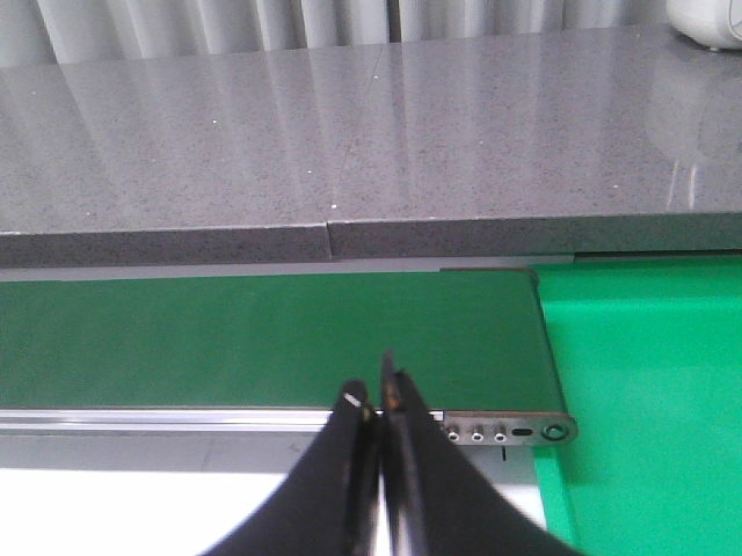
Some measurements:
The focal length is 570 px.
How far away from the fingertips is the bright green tray at <649, 383>? No need to be exact. Tell me briefly.
approx 41 cm
